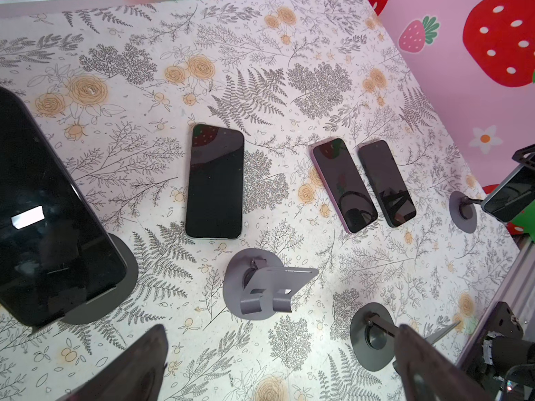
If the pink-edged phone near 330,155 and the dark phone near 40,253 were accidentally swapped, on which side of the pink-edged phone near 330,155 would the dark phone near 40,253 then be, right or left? Right.
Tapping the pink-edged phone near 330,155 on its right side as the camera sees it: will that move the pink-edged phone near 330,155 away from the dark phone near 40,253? No.
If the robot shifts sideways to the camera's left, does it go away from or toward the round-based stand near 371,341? Away from.
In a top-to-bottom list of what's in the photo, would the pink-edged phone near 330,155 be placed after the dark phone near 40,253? No.
